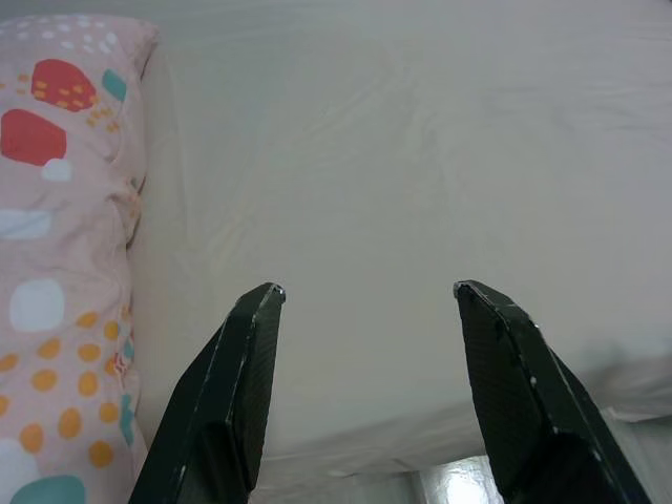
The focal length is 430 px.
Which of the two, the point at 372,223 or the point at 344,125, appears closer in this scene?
the point at 372,223

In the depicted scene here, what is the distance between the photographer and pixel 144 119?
0.519 m

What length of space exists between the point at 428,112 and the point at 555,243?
0.208 m

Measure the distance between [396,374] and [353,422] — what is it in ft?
0.171

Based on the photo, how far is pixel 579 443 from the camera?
0.065 metres

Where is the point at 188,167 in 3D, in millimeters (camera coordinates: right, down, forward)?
(-168, -97, 479)

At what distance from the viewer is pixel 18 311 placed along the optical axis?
293 millimetres

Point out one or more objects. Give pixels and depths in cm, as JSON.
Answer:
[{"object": "cream sheet", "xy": [400, 179], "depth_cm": 45.2}, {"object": "pink pillow", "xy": [53, 263], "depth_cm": 31.4}]

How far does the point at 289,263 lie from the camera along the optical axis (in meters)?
0.410

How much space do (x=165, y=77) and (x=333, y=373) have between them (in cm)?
45.3

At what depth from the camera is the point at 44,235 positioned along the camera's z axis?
1.056 ft

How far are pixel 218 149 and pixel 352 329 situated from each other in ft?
0.871

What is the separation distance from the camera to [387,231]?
0.419 m

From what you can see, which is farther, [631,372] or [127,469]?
[631,372]

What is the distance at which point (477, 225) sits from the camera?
41.4 centimetres

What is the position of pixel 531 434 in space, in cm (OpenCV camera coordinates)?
(3.2, 3.0, 7.1)

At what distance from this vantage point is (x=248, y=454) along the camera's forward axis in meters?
0.078

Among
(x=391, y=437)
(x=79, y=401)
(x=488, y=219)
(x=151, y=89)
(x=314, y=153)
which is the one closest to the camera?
(x=79, y=401)
